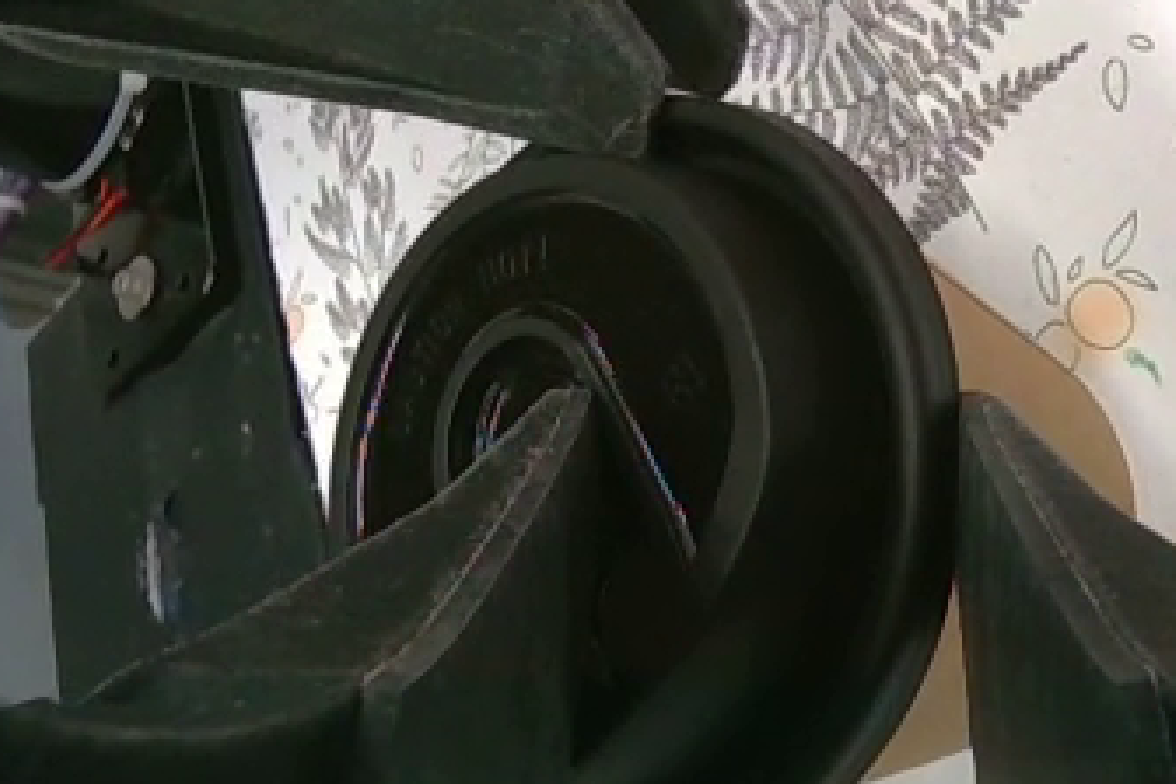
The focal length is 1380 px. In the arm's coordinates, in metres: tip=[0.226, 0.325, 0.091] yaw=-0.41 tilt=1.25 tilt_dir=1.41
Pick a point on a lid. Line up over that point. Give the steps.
Lid: at (621, 481)
Where the gripper would land: (782, 426)
Error right in the image ≈ 0.010 m, ignoring height (the point only appears left of the landing spot because of the viewpoint)
Error up in the image ≈ -0.010 m
Image right, in the arm's axes = (cos(yaw), sin(yaw)) = (cos(-0.41), sin(-0.41)) = (0.917, -0.399)
Image up, in the arm's axes = (-sin(yaw), cos(yaw)) = (0.399, 0.917)
Move = error right × image right + error up × image up = 0.010 × (0.917, -0.399) + (-0.010) × (0.399, 0.917) = (0.005, -0.013) m
Goal = tip + move = (0.226, 0.325) + (0.005, -0.013) = (0.231, 0.312) m
Distance to move = √(0.005² + (-0.013)²) = 0.014 m
Lined up before the move (within 0.02 m)? 0.014 < 0.02, so yes
